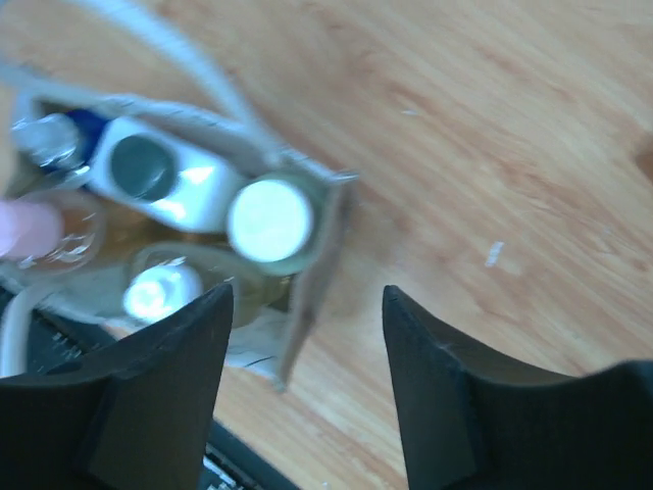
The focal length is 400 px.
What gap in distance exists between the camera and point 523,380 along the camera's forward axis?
0.064 m

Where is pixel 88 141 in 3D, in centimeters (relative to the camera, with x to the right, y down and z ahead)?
(-14.5, -6.2, 24.2)

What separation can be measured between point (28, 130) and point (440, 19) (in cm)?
35.2

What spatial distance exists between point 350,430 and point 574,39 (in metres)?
0.427

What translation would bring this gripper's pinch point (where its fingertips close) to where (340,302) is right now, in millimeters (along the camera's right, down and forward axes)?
(22, 38, 233)

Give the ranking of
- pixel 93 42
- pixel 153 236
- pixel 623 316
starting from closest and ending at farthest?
pixel 153 236
pixel 623 316
pixel 93 42

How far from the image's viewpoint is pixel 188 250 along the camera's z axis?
0.246m

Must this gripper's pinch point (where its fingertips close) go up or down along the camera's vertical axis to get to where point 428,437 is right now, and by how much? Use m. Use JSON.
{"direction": "down", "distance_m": 0.024}

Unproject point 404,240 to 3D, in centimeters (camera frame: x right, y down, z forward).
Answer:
(7.7, -0.2, 37.9)

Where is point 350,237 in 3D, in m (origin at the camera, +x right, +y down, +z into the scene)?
(0.026, -0.005, 0.382)

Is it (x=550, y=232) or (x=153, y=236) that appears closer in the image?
(x=153, y=236)

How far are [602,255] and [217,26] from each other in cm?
43.1

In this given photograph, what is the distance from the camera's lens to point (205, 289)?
227mm

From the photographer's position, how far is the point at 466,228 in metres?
0.375

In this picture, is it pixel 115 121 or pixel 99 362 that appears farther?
pixel 115 121

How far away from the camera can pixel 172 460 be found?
92mm

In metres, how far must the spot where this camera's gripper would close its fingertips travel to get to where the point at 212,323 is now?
0.038

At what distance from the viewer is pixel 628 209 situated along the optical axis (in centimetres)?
36.6

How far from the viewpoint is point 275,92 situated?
1.268ft

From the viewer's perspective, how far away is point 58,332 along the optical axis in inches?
15.84

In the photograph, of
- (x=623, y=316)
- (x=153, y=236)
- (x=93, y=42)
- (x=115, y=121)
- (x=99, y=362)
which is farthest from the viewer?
(x=93, y=42)

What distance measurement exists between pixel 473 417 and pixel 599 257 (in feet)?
1.267

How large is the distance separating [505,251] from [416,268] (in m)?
0.085

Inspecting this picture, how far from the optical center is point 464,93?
0.375m

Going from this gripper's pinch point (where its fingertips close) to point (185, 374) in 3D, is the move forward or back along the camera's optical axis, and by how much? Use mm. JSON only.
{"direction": "back", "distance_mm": 49}

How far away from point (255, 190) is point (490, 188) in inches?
9.64

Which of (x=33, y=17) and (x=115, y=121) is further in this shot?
(x=33, y=17)
